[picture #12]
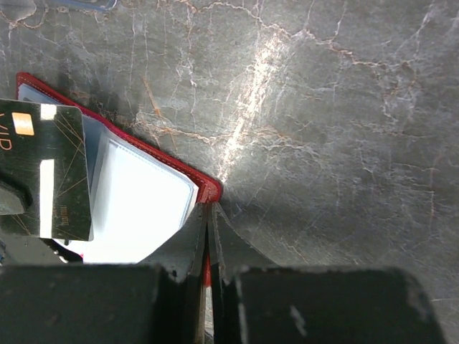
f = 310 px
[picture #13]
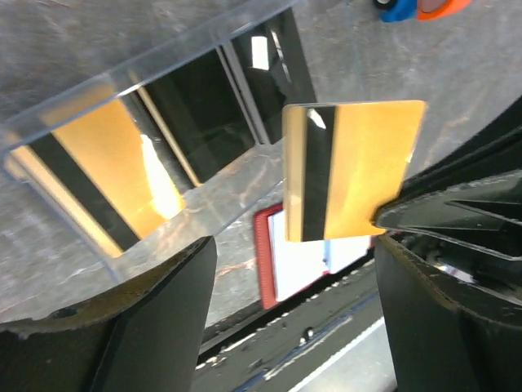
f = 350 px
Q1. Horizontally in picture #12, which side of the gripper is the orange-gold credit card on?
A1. Left.

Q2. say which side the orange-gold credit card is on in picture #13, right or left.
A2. Right.

